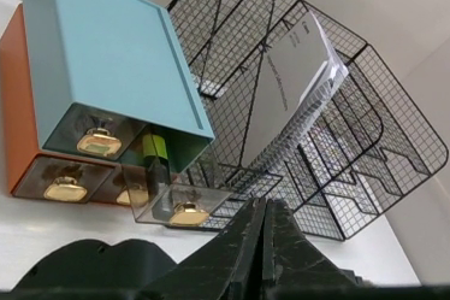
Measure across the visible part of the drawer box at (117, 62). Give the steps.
Actual size ≈ 17.3 cm
Edge pixels: (31, 72), (183, 56)
Size in the image = √((183 - 31)² + (72 - 56)²) = 153 px
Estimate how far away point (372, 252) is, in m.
0.93
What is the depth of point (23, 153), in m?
0.46
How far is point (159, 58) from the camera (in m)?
0.55
